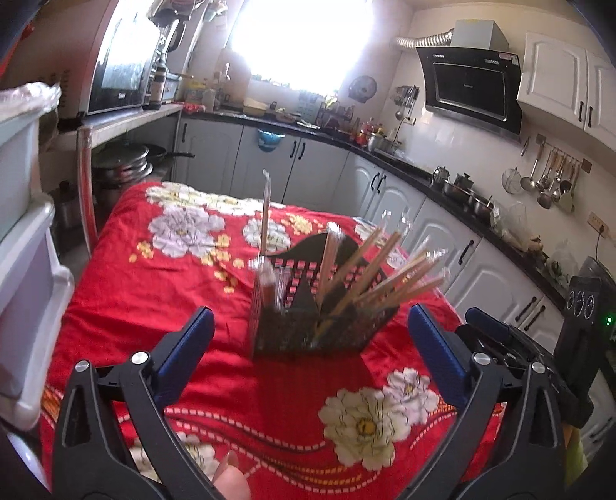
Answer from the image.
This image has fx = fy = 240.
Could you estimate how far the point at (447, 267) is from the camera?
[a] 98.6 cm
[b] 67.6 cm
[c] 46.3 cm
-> [a] 98.6 cm
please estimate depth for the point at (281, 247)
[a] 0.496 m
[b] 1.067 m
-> [a] 0.496 m
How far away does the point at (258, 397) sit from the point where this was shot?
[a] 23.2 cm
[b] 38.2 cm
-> [a] 23.2 cm
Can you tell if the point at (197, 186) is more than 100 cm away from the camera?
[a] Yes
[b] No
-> [a] Yes
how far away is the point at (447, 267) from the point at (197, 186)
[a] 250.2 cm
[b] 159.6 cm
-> [b] 159.6 cm
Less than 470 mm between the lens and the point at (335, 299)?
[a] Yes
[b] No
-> [a] Yes
